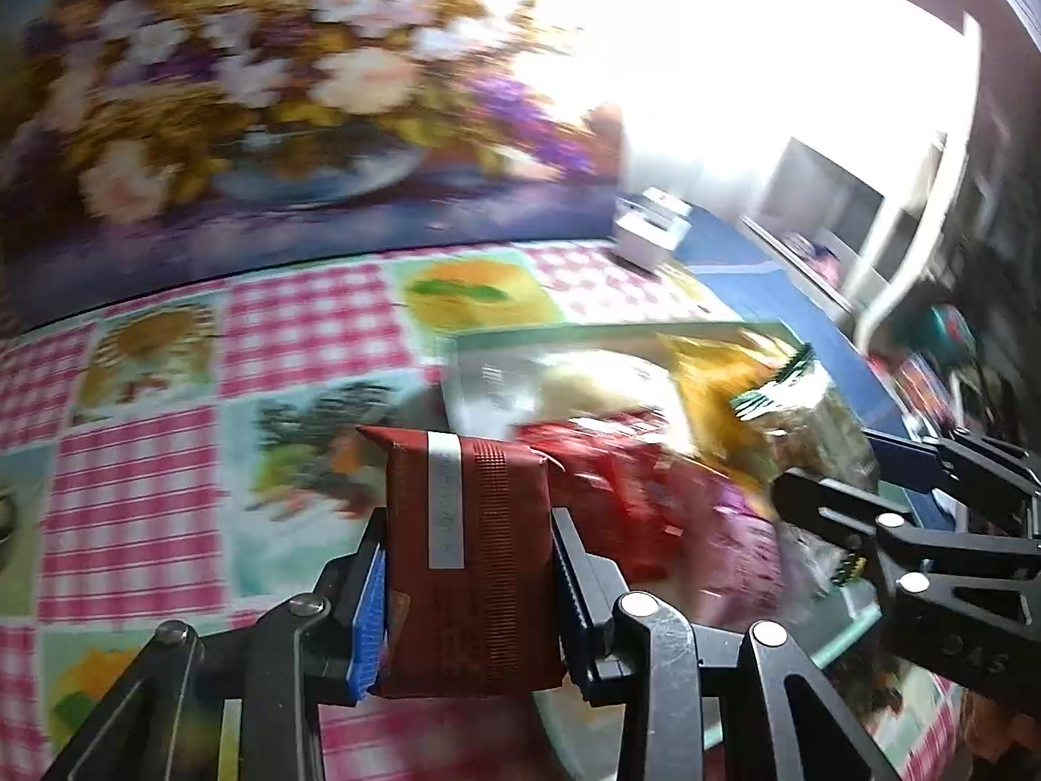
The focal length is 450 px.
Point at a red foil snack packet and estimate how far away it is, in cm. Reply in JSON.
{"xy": [469, 548], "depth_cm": 10.4}
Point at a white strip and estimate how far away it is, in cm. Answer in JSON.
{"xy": [445, 484], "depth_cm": 11.1}
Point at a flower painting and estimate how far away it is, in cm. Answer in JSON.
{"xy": [318, 75], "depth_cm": 26.1}
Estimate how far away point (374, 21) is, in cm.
24.6
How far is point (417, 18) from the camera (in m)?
0.254
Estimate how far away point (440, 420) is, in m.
0.254
